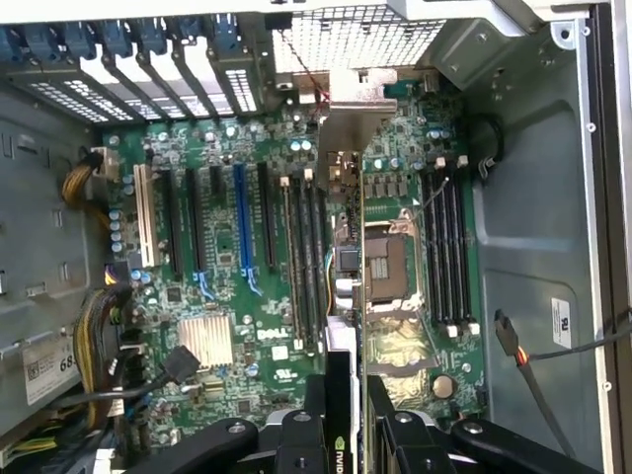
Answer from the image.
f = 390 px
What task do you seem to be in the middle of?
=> Installing or removing a graphics card
How far away does the CPU socket seen at [386, 268] sit from the point where this was shot?
=> 34.8 cm
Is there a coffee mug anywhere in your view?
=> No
distance from camera to pixel [120, 33]?
=> 21.3 cm
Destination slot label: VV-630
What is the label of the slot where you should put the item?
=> VV-630
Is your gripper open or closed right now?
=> Your gripper is closed on the card it is holding.
